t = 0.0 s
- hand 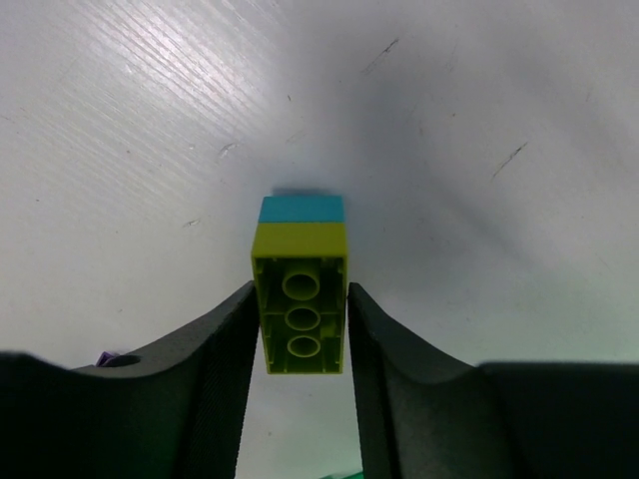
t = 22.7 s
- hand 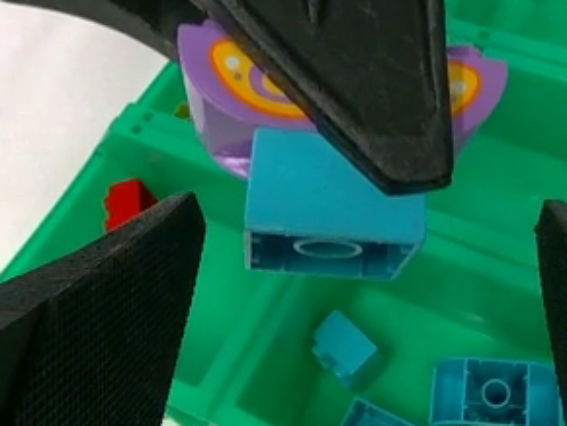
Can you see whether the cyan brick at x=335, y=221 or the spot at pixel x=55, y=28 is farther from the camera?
spot at pixel x=55, y=28
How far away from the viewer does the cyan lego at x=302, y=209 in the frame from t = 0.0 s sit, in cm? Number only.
14.9
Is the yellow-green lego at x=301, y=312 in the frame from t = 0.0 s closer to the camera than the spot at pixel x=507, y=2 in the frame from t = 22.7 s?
Yes.
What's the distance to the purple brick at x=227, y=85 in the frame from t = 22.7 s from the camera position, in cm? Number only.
14.1
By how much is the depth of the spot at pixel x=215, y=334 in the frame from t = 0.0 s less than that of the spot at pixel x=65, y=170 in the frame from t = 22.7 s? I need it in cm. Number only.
44.4
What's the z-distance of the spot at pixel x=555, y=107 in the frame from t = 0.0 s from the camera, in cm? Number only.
14.1
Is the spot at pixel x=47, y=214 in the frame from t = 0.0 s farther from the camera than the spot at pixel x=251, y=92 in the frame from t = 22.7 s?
Yes.
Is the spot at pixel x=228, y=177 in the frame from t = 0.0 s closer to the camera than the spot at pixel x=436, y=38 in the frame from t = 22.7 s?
No.
